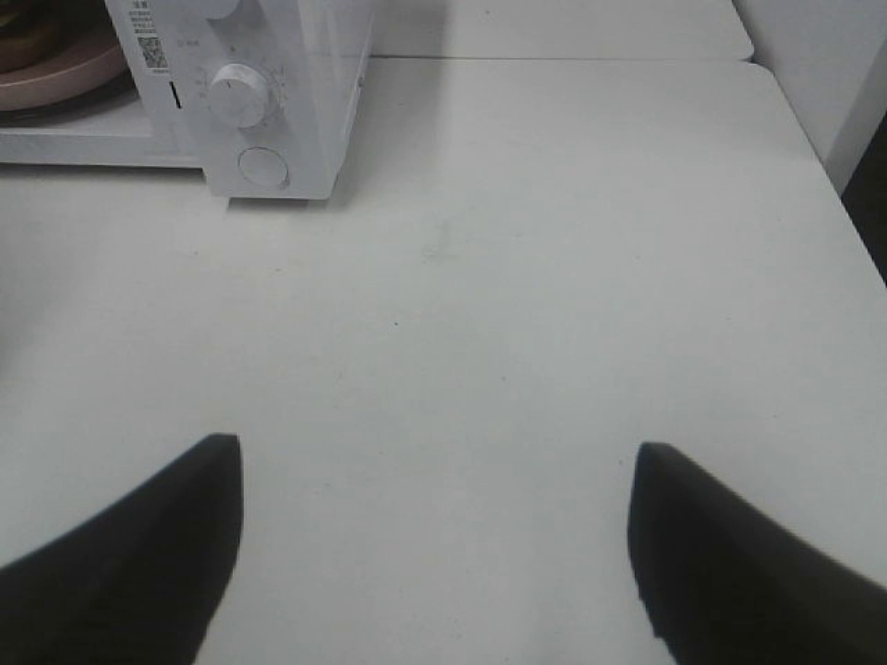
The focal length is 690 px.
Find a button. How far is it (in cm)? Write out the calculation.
Position in the image: (264, 166)
Edges: (239, 167), (287, 167)
Apparent size = 287 - 239 = 48 px
Physical size ≈ 3.6 cm
Depth = focal length × physical size / apparent size = 690 × 3.6 / 48 = 51.8 cm
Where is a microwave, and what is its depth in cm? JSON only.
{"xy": [239, 90], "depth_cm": 44.5}
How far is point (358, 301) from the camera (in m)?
0.476
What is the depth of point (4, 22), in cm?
51.5
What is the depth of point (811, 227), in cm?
51.8
